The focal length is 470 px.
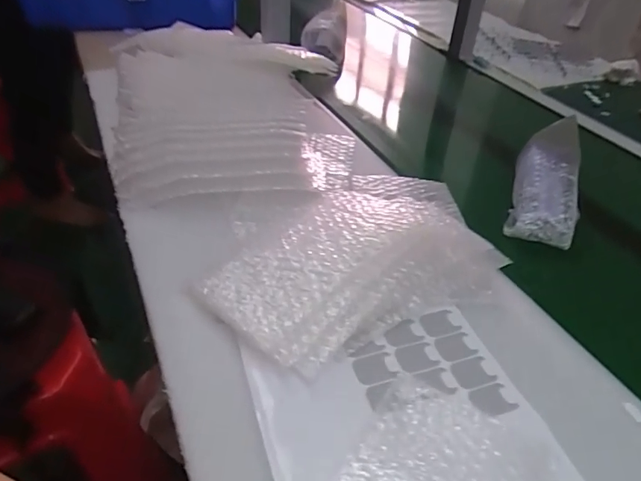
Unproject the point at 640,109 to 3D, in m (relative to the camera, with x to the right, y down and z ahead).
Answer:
(0.597, -0.244, 0.846)

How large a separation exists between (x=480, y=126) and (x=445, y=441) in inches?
33.42

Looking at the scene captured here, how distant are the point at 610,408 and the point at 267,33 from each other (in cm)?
76.0

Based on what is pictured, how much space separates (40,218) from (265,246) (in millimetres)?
1516

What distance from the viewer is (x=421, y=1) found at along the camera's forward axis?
4.465 feet

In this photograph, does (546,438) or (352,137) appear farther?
(352,137)

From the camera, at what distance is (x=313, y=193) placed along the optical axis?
50.0cm

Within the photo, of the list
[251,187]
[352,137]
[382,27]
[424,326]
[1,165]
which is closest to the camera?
[424,326]

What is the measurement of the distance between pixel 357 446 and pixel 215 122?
392 millimetres

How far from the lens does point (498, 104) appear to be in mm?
956

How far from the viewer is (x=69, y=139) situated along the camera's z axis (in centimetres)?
170.9

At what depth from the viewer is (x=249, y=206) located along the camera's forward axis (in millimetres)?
492

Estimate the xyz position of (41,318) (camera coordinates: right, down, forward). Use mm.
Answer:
(-354, 99, 613)

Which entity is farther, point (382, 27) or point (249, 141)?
point (382, 27)

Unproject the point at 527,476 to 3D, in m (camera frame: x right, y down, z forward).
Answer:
(0.132, 0.151, 0.294)

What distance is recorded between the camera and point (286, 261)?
1.323ft

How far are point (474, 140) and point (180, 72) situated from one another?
26.54 inches

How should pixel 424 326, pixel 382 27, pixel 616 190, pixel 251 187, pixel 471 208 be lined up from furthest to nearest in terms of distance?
pixel 382 27 > pixel 471 208 > pixel 616 190 > pixel 251 187 > pixel 424 326

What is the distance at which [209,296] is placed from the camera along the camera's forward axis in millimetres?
395

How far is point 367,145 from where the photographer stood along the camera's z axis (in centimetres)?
68.4

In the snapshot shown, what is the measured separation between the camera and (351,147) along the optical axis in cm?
64.9

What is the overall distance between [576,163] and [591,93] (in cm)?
46.8
